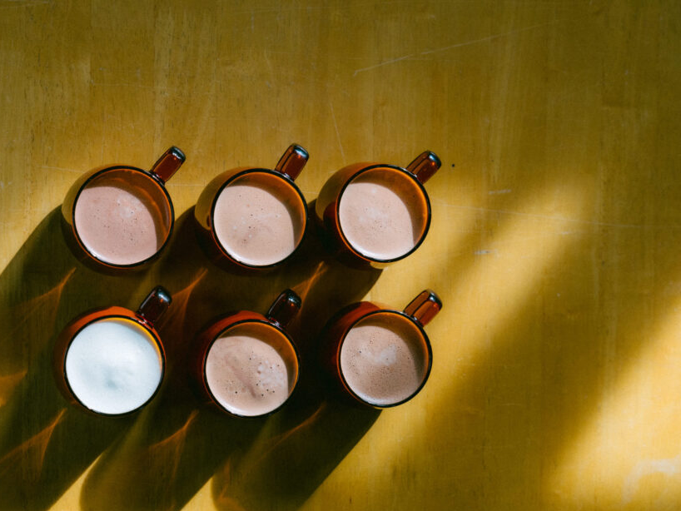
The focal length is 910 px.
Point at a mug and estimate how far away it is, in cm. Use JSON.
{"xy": [113, 357], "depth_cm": 69.8}
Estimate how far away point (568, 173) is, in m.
0.816
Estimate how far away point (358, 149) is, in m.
0.788
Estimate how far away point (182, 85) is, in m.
0.770
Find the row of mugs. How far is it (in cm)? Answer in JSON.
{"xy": [245, 357], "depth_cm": 72.0}
